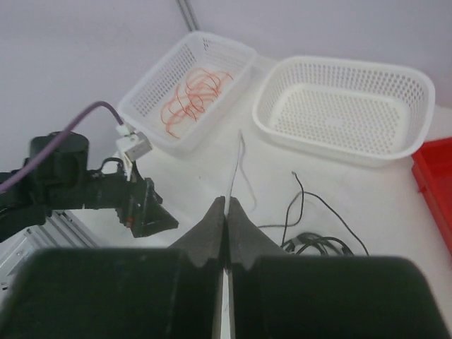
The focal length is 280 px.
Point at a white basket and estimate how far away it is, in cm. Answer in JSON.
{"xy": [357, 112], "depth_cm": 66.9}
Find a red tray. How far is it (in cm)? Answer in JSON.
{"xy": [433, 159], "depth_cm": 54.6}
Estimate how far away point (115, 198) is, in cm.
43.7
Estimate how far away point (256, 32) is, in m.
0.79
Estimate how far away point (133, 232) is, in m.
0.45
